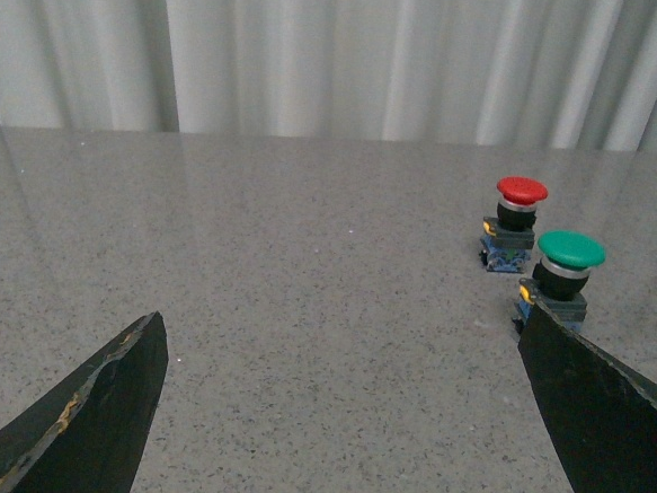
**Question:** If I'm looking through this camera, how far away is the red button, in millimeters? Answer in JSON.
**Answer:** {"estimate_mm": 352}

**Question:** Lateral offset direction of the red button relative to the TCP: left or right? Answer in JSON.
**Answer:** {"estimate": "right"}

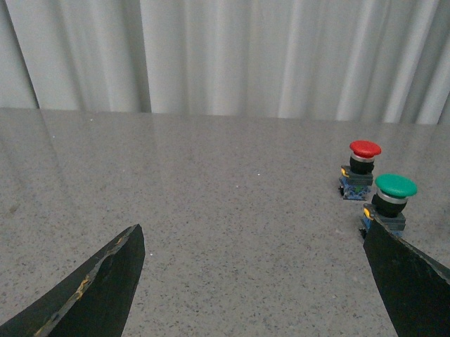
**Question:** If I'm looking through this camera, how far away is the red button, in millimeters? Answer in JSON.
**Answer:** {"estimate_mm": 354}

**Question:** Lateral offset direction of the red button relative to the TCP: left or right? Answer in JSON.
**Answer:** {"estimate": "right"}

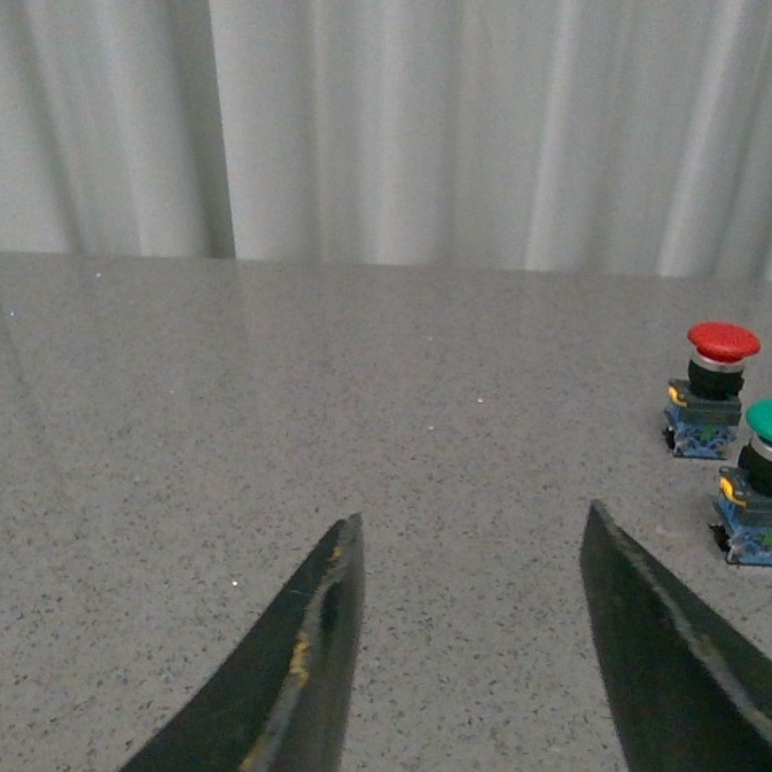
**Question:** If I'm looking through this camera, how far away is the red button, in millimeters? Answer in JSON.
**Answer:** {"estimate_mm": 354}

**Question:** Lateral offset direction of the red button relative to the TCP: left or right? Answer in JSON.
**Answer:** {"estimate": "right"}

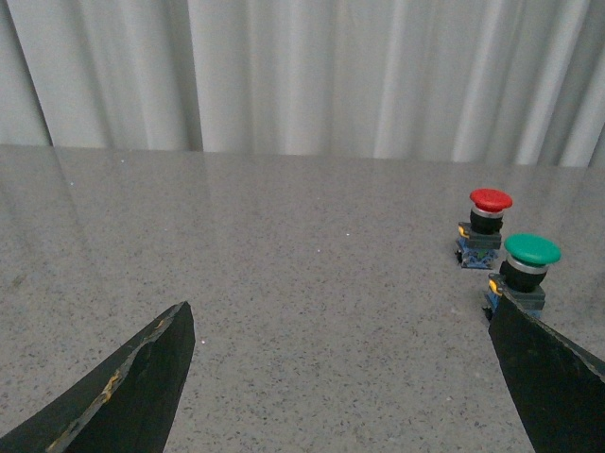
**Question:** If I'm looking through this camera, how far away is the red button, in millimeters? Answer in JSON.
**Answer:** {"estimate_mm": 353}

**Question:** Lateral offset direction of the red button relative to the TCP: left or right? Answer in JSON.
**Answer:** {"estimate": "right"}

